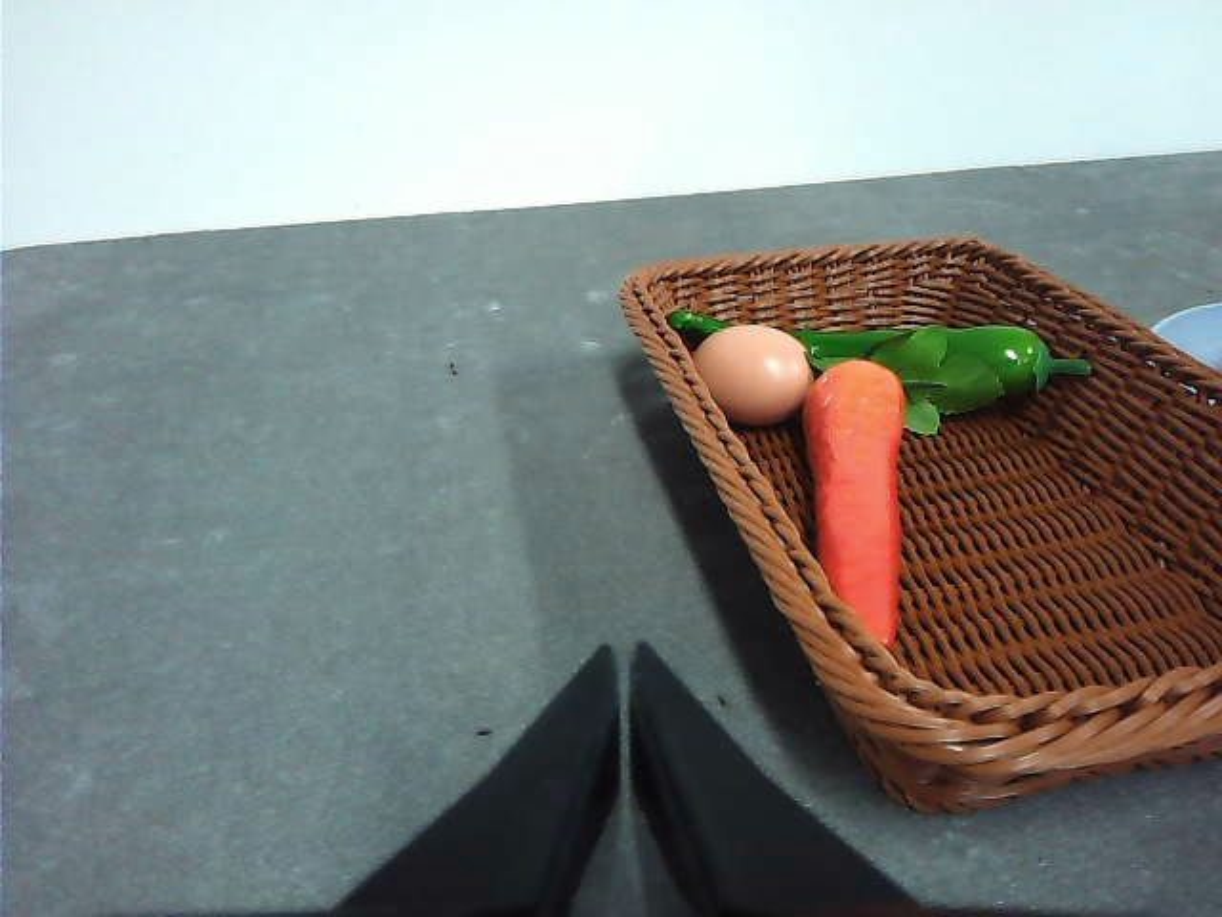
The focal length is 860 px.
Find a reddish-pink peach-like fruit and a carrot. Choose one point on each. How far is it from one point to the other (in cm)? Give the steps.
Reddish-pink peach-like fruit: pixel (755, 373), depth ≈ 36.6 cm
Carrot: pixel (860, 488), depth ≈ 29.9 cm
Difference across the image ≈ 5.3 cm
Depth difference = 36.6 − 29.9 = 6.7 cm
Straight-line distance = √(difference across the image² + depth difference²) = √(5.3² + 6.7²) = 8.5 cm
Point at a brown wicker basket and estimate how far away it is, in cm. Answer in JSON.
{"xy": [1070, 633], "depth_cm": 28.1}
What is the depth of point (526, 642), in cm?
29.7
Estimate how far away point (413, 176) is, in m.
0.693
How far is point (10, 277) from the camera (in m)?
0.601
